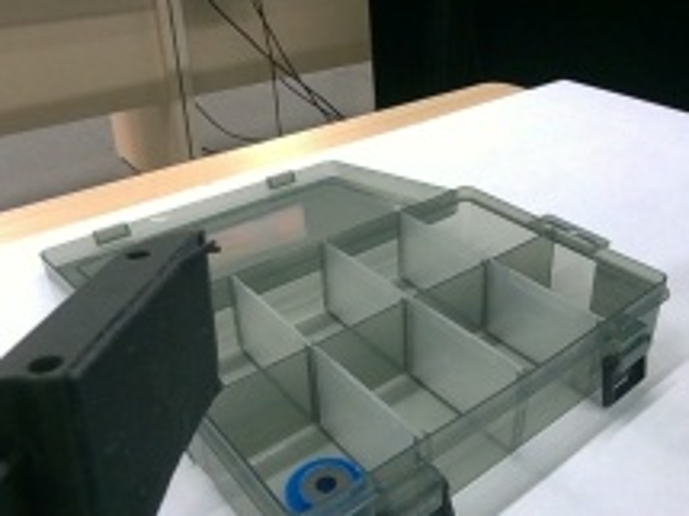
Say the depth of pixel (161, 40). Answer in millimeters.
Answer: Approximately 1193 millimeters.
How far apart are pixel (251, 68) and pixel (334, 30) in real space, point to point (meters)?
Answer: Just about 0.176 meters.
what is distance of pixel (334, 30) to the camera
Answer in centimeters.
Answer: 130.9 centimeters.
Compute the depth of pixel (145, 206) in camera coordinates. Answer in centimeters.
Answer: 47.5 centimeters, roughly.
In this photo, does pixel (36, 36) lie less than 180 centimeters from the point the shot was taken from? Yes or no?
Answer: yes
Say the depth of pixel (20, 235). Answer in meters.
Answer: That's 0.484 meters.
